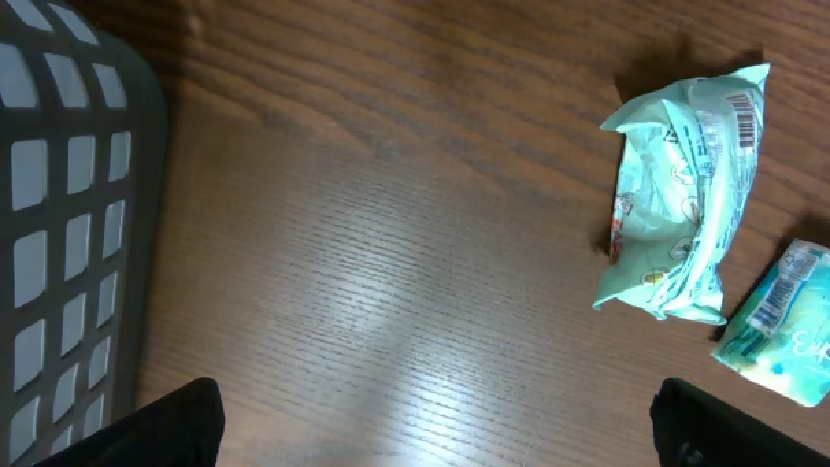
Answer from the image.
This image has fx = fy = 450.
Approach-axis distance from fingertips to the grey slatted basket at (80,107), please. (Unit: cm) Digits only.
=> 9.4
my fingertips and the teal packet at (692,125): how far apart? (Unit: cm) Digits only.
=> 16.1
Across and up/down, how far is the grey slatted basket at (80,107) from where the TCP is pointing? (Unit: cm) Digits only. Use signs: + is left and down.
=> 12.8, -4.8
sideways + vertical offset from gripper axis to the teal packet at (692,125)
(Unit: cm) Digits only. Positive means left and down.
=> -10.7, -3.7
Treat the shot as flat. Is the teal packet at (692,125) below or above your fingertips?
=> above
